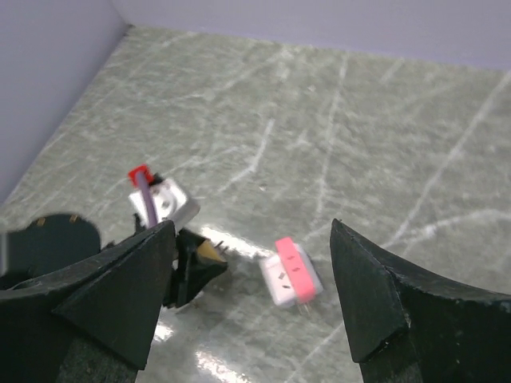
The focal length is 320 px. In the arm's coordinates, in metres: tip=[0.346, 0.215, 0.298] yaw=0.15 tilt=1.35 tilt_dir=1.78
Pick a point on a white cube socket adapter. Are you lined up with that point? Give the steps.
White cube socket adapter: pixel (284, 297)
Spot straight below the gripper: (307, 287)
Gap right in the image: about -0.035 m
Gap up in the image: about -0.001 m
Image right, in the arm's axes = (cos(yaw), sin(yaw)) = (cos(0.15), sin(0.15)) = (0.989, 0.149)
Image up, in the arm's axes = (-sin(yaw), cos(yaw)) = (-0.149, 0.989)
Move = gap right * image right + gap up * image up = -0.035 * (0.989, 0.149) + (-0.001) * (-0.149, 0.989) = (-0.034, -0.006) m
Target = tip + move = (0.346, 0.215) + (-0.034, -0.006) = (0.312, 0.209) m
Length of the move = sqrt((-0.034)^2 + (-0.006)^2) = 0.035 m
Lined up (within 0.02 m)? 0.035 >= 0.02, so no
